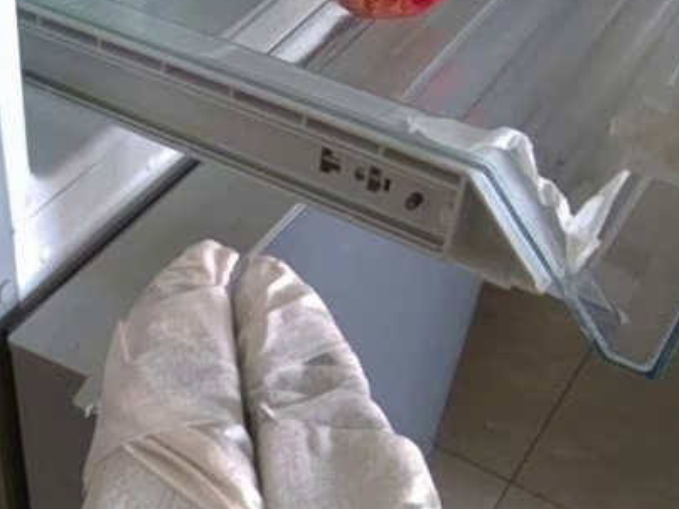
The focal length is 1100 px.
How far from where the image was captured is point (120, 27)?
1.454 ft

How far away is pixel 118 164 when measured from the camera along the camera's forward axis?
493mm

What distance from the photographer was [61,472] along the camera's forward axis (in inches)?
18.92

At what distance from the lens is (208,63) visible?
425mm

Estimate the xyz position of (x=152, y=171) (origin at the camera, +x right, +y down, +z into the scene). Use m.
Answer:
(-0.091, -0.040, 0.522)

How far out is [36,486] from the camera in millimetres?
494

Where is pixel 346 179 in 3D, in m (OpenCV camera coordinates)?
(0.000, -0.027, 0.407)

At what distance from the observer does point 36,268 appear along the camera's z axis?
45.8 centimetres

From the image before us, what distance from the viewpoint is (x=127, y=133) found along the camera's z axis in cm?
49.6

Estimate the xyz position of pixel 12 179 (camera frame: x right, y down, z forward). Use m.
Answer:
(-0.129, -0.030, 0.418)

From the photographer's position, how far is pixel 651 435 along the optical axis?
150.2 centimetres

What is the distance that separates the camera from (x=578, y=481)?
1427 millimetres
